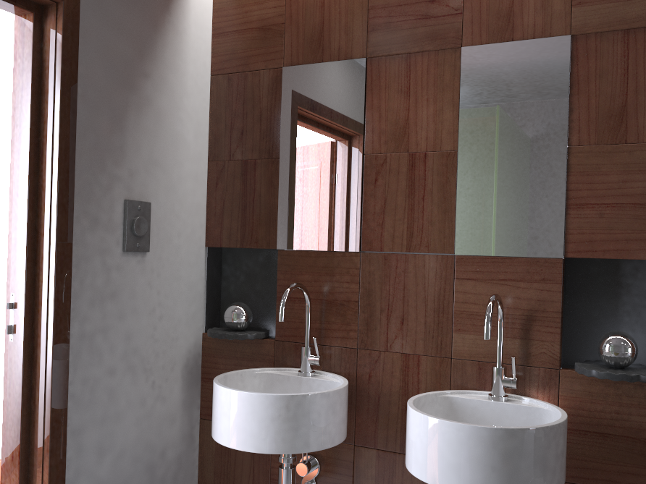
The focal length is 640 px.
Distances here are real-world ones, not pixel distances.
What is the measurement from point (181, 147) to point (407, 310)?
3.17ft

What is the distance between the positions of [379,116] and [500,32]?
442 millimetres

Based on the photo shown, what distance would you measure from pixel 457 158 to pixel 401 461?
97 cm

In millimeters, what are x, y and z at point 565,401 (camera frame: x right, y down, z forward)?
(690, 454, 1796)

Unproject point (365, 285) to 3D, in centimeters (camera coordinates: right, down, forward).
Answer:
(14, 14, 209)

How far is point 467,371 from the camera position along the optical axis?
1.93 m

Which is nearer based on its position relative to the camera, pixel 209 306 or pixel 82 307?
pixel 82 307

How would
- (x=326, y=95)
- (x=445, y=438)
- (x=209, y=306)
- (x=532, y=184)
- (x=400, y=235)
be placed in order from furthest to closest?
(x=209, y=306)
(x=326, y=95)
(x=400, y=235)
(x=532, y=184)
(x=445, y=438)

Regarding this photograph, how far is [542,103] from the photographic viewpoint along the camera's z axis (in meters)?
1.85

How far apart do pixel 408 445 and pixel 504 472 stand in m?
0.27

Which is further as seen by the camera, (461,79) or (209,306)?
(209,306)

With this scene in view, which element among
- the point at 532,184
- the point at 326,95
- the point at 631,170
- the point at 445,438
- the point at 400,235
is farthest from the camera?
the point at 326,95

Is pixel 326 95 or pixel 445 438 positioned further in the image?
pixel 326 95

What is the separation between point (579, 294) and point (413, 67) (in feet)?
2.85

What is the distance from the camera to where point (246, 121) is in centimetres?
232

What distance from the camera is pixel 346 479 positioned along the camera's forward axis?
2098 millimetres

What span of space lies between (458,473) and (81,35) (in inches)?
61.8

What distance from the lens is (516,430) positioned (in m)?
1.49

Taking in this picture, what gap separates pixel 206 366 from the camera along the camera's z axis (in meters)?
2.37

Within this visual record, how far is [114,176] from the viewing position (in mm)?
1989

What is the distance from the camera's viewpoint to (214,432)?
1891 millimetres

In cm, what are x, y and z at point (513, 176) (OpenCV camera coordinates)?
(56, -19, 188)

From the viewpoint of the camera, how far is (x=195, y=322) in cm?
235
